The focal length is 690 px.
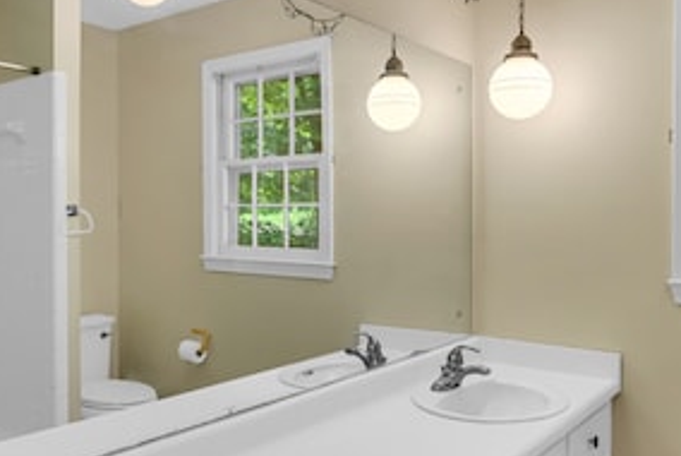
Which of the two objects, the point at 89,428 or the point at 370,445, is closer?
the point at 89,428

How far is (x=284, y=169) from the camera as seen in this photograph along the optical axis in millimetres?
1855

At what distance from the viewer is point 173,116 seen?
5.09 feet

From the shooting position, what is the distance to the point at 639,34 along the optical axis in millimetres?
2381

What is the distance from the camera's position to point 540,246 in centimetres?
257

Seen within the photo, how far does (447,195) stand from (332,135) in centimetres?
73

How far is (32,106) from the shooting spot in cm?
121

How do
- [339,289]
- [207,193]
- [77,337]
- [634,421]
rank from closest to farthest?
1. [77,337]
2. [207,193]
3. [339,289]
4. [634,421]

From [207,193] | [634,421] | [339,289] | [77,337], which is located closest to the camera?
[77,337]

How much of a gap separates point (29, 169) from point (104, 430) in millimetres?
545

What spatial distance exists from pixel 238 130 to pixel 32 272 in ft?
2.21

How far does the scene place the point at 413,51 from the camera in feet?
7.68

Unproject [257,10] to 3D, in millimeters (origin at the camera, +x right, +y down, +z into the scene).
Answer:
(-215, -550, 1726)

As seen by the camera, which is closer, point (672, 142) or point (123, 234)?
point (123, 234)

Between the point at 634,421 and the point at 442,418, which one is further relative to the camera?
the point at 634,421

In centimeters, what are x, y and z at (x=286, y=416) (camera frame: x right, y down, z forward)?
(-14, 47, 172)

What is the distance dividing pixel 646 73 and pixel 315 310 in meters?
1.39

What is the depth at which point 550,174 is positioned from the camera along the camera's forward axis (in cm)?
255

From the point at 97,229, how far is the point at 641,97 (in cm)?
187

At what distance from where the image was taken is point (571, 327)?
8.28 feet

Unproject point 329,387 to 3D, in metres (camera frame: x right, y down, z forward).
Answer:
(-0.04, 0.45, 1.92)

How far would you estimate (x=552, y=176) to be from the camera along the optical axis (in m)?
2.55

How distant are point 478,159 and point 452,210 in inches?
10.3
